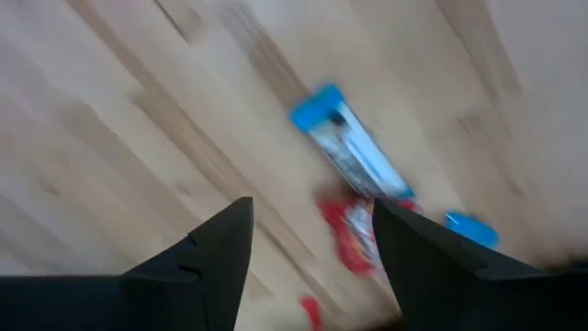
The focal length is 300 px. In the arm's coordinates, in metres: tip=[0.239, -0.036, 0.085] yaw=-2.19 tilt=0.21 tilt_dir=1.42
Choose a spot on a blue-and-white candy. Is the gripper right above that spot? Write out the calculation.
Blue-and-white candy: at (354, 152)
Spot straight below the gripper: (334, 136)
Gap right in the picture ≈ 0.013 m
Gap up in the picture ≈ -0.010 m
Picture right, in the arm's axes = (cos(yaw), sin(yaw)) = (cos(-2.19), sin(-2.19)) = (-0.580, -0.814)
Picture up, in the arm's axes = (-sin(yaw), cos(yaw)) = (0.814, -0.580)
Move = gap right × picture right + gap up × picture up = 0.013 × (-0.580, -0.814) + (-0.010) × (0.814, -0.580) = (-0.016, -0.005) m
New position = tip + move = (0.239, -0.036) + (-0.016, -0.005) = (0.223, -0.041) m
Distance to move = √((-0.016)² + (-0.005)²) = 0.017 m
Lined up (within 0.02 m)? 0.017 < 0.02, so yes
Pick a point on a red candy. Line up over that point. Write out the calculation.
Red candy: at (354, 233)
Spot straight below the gripper: (334, 136)
Gap right in the picture ≈ 0.018 m
Gap up in the picture ≈ -0.070 m
Picture right, in the arm's axes = (cos(yaw), sin(yaw)) = (cos(-2.19), sin(-2.19)) = (-0.580, -0.814)
Picture up, in the arm's axes = (-sin(yaw), cos(yaw)) = (0.814, -0.580)
Move = gap right × picture right + gap up × picture up = 0.018 × (-0.580, -0.814) + (-0.070) × (0.814, -0.580) = (-0.067, 0.026) m
New position = tip + move = (0.239, -0.036) + (-0.067, 0.026) = (0.172, -0.010) m
Distance to move = √((-0.067)² + 0.026²) = 0.072 m
Already lined up (within 0.02 m)? 0.072 ≥ 0.02, so no
